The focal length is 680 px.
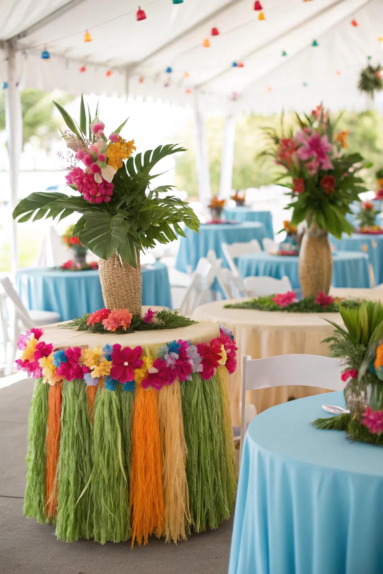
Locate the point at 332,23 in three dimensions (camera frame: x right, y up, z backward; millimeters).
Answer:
(2186, 4085, -10562)

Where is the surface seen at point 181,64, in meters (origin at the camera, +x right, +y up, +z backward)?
(-0.14, 3.18, -9.76)

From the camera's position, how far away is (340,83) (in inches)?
455

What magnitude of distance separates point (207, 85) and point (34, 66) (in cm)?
468

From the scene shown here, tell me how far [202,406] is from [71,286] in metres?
2.90

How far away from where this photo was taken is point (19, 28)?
651 cm

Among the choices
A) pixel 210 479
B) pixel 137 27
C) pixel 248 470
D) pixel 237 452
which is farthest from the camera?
pixel 137 27

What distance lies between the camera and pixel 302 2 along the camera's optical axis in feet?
28.6

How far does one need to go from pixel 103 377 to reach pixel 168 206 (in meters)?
0.80

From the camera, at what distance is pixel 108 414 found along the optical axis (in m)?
2.75

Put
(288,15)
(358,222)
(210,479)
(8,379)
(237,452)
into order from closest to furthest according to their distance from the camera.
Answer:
(210,479)
(237,452)
(8,379)
(288,15)
(358,222)

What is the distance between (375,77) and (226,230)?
3.98 m

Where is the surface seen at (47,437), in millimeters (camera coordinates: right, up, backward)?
(-609, -638, -2883)

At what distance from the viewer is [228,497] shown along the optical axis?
3.02 meters

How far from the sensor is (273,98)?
39.2 feet

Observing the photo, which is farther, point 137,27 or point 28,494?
point 137,27

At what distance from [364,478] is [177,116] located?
29.7 meters

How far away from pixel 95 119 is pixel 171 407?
1.27 meters

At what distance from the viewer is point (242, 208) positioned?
40.7ft

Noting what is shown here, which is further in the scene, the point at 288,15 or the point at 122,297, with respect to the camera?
the point at 288,15

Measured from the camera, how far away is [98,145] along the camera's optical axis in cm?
288

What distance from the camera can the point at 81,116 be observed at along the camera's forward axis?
119 inches

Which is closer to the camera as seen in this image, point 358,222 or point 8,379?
point 8,379
